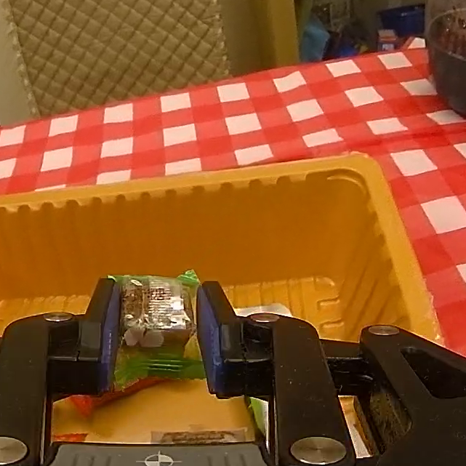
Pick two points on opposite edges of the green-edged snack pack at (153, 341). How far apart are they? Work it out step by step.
Actual span ≈ 2.7 cm
Endpoints: (150, 276), (156, 378)
Span in pixels = √((156 - 150)² + (378 - 276)²) = 102 px
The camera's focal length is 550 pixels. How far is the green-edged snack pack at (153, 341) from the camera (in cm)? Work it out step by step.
Distance from the camera = focal length · actual span / span in pixels = 550 · 2.7 / 102 = 14.6 cm
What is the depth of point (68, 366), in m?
0.088
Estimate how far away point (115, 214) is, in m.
0.309
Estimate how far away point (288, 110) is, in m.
0.467
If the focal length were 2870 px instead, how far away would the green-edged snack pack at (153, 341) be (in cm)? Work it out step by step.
Distance from the camera = focal length · actual span / span in pixels = 2870 · 2.7 / 102 = 76.0 cm
